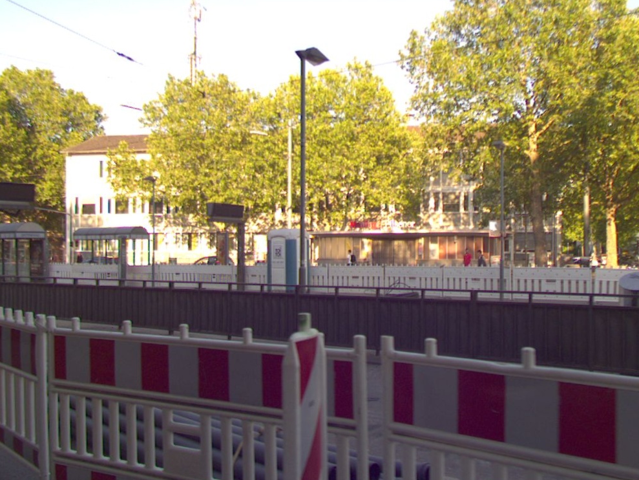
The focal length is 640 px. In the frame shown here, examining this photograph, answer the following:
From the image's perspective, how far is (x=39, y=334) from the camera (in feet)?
40.2

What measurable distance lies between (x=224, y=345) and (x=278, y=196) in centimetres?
4344

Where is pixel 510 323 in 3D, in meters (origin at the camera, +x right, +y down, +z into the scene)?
(2.33, 0.99, 7.81)

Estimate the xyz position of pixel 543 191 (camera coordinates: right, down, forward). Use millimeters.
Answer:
(12674, -2661, 36445)

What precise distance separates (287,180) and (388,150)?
30.5ft

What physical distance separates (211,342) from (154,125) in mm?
47569

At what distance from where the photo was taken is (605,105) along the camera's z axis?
3068 centimetres

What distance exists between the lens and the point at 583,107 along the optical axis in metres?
32.1

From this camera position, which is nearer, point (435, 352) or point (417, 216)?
point (435, 352)

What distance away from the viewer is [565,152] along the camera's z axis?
126 feet

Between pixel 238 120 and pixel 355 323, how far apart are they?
46.0 m

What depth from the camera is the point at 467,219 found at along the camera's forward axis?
199ft

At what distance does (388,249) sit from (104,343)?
108ft

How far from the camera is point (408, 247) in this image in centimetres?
4220

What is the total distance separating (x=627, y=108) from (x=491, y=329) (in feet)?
98.5

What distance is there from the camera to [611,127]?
122ft

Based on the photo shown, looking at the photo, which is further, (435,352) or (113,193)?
(113,193)

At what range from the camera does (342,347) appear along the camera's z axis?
30.5 ft

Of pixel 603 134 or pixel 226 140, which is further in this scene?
pixel 226 140

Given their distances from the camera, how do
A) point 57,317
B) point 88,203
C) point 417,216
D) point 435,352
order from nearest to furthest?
point 435,352
point 57,317
point 417,216
point 88,203

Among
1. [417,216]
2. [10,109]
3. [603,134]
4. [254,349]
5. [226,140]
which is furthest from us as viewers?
[10,109]

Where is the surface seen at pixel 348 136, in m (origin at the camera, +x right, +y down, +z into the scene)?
(2.51, -8.52, 55.04)

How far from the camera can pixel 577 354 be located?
7382mm
